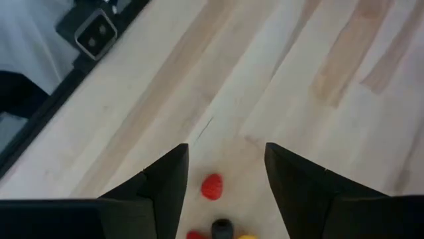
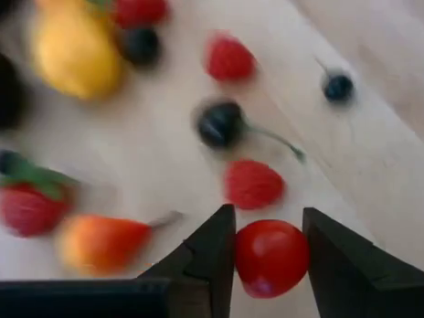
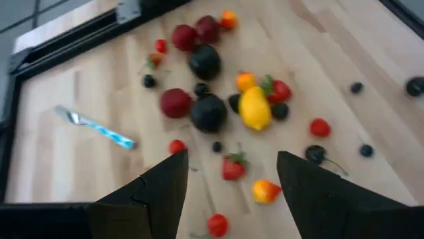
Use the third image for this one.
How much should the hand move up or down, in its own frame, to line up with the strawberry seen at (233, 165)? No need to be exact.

down by 90 millimeters

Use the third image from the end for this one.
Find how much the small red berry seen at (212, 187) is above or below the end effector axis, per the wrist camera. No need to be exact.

down by 95 millimeters

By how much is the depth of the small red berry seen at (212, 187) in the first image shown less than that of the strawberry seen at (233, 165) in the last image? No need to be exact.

41 millimeters

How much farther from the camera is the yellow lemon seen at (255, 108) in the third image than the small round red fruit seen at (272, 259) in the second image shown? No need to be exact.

204 millimeters

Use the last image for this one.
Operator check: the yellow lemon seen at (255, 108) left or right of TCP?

right

